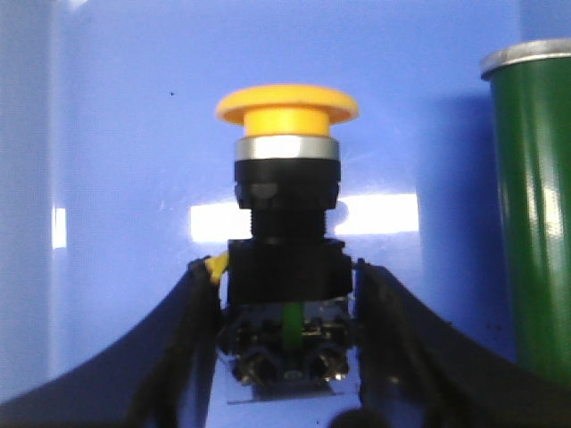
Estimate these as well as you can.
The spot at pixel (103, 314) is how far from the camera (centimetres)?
20 centimetres
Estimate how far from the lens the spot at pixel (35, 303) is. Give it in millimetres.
194 millimetres
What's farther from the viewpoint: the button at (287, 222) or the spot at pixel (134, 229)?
The spot at pixel (134, 229)
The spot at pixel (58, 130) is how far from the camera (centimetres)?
21 centimetres
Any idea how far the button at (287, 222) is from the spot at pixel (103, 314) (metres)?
0.13 metres
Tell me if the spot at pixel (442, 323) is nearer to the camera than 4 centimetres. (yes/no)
No
